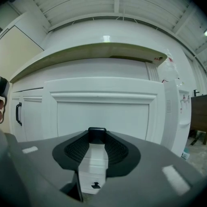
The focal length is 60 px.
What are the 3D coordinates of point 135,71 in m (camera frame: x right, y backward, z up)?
(0.100, -0.167, 0.099)

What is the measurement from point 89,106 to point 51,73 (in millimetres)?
206

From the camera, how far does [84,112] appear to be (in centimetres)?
12.5

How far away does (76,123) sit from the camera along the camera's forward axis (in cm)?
12.4

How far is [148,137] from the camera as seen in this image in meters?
0.123

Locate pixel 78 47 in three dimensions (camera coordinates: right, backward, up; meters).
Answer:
(-0.066, -0.124, 0.157)

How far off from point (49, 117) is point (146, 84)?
24.1 cm

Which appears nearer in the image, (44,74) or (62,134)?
(62,134)

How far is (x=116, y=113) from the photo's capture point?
0.414 feet

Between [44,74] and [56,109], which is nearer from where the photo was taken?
[56,109]

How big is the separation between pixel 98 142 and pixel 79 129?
5.1 centimetres

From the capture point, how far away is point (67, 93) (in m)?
0.117

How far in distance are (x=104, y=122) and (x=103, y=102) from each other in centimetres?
4.2

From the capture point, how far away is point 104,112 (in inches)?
4.95

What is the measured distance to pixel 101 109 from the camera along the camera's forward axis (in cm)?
12.5

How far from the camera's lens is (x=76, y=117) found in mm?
124

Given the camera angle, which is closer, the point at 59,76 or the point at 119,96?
the point at 119,96
